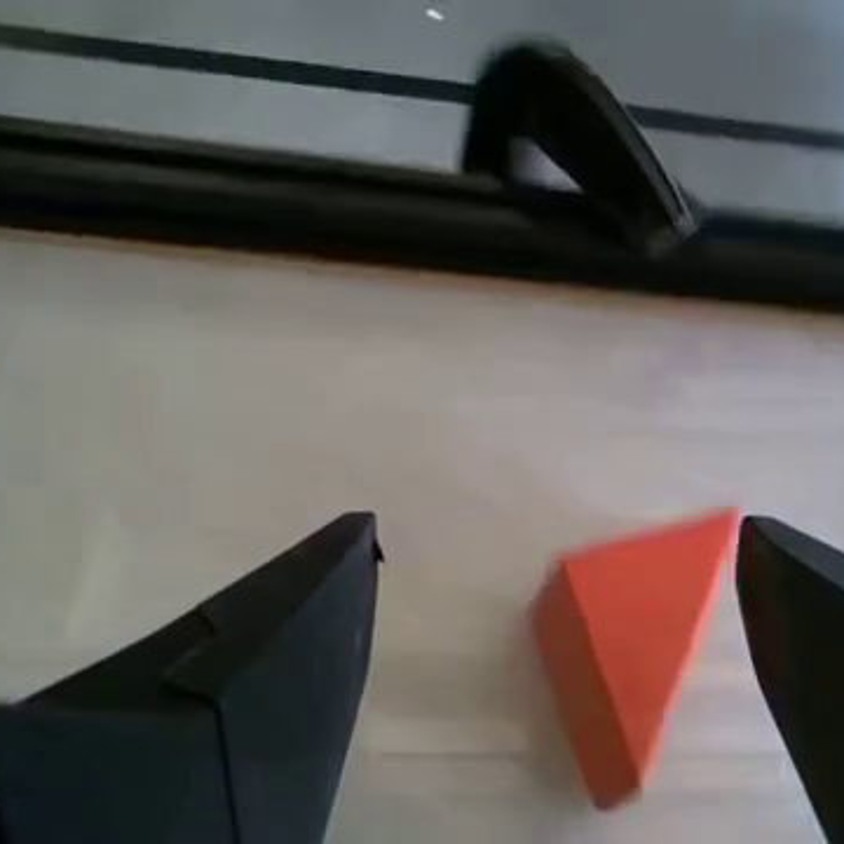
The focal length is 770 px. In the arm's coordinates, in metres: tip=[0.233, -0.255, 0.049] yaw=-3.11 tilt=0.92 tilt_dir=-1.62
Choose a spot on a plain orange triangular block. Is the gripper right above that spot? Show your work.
Plain orange triangular block: at (631, 587)
Spot straight below the gripper: (516, 662)
Offset right in the picture ≈ 0.017 m
Offset up in the picture ≈ 0.005 m
Picture right, in the arm's axes = (cos(yaw), sin(yaw)) = (cos(-3.11), sin(-3.11)) = (-1.000, -0.032)
Picture up, in the arm's axes = (-sin(yaw), cos(yaw)) = (0.032, -1.000)
Move = offset right · picture right + offset up · picture up = 0.017 · (-1.000, -0.032) + 0.005 · (0.032, -1.000) = (-0.017, -0.006) m
Goal = tip + move = (0.233, -0.255) + (-0.017, -0.006) = (0.216, -0.261) m
Length of the move = √((-0.017)² + (-0.006)²) = 0.018 m
Lined up (within 0.02 m)? 0.018 < 0.02, so yes
